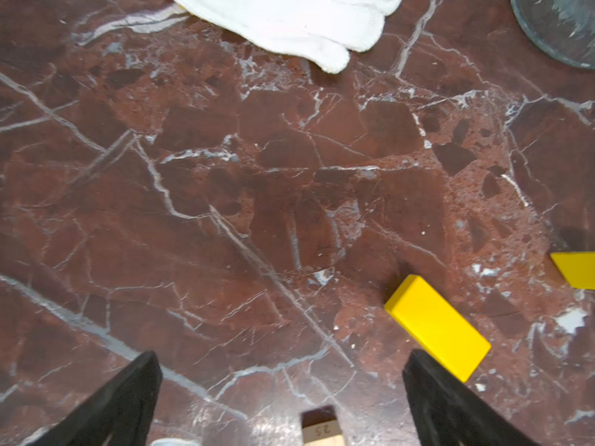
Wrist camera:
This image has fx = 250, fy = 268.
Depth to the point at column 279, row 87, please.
Roughly 0.190 m.
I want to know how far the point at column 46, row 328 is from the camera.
Roughly 0.159 m.
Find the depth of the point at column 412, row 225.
Roughly 0.185 m.
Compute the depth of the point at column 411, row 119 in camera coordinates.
Roughly 0.194 m.
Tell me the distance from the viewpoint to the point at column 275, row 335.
Roughly 0.169 m.
